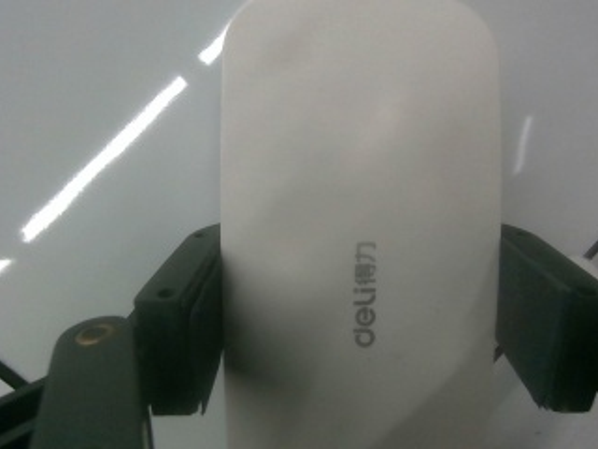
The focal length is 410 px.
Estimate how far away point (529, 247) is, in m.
0.084
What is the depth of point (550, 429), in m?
0.140
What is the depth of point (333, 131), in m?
0.087
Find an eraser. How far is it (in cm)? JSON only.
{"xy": [361, 232], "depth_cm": 8.7}
